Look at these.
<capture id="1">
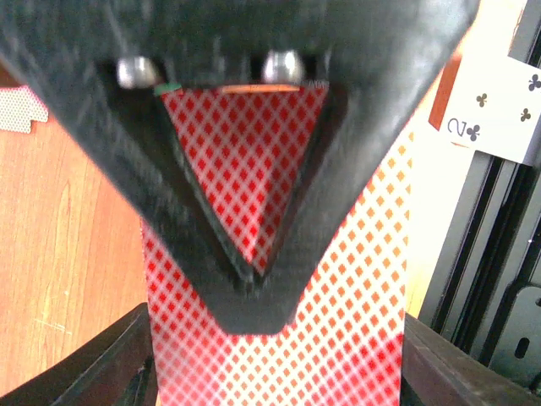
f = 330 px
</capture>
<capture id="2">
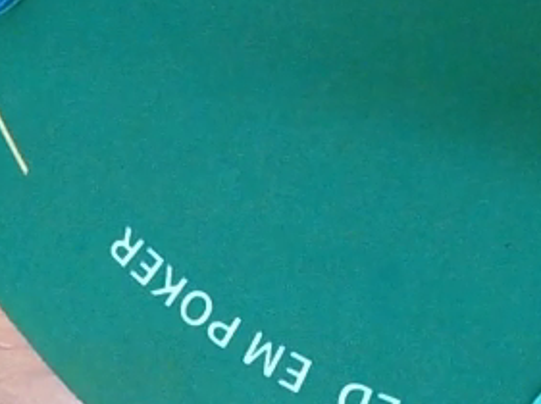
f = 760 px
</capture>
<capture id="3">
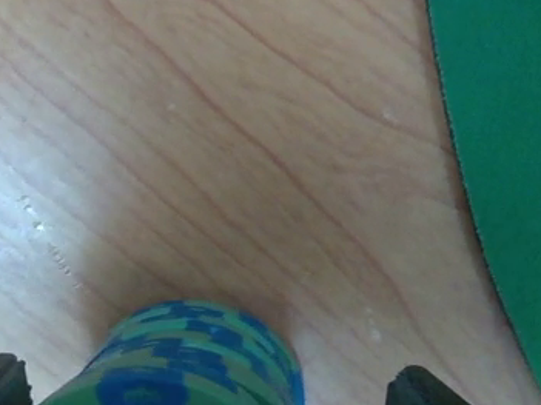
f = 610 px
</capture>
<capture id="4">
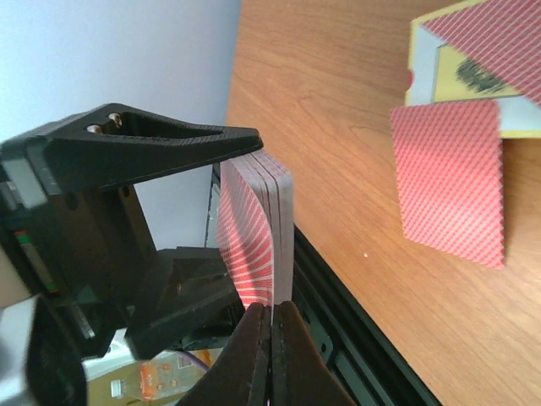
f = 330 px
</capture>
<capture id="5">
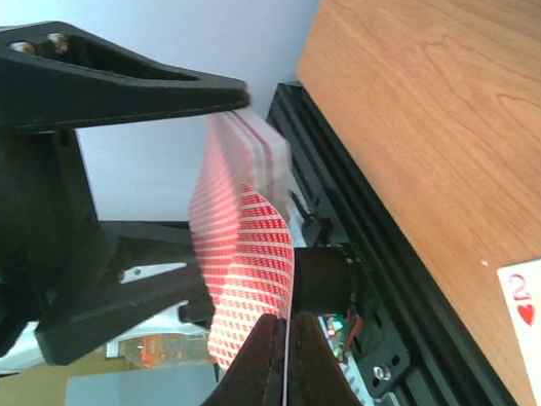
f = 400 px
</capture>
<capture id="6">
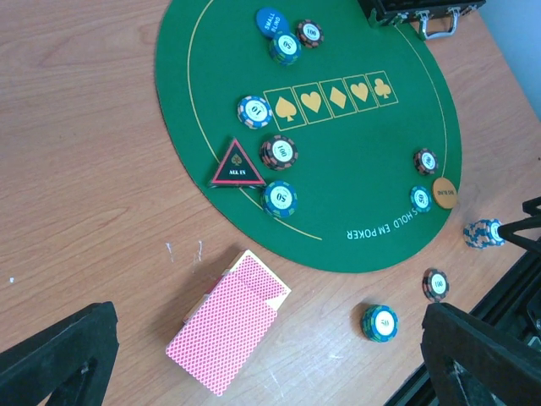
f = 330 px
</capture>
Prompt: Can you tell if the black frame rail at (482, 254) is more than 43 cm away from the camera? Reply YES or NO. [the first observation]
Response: NO

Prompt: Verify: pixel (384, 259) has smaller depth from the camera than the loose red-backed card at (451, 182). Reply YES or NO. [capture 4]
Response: NO

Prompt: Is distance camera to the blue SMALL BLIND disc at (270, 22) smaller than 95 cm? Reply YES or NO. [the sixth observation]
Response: YES

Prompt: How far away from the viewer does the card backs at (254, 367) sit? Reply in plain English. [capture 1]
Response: Depth: 8.2 cm.

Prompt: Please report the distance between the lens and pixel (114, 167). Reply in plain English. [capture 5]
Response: I'd say 60.4 cm.

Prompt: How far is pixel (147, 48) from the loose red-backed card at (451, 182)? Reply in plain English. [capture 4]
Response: Roughly 44.2 cm in a straight line.

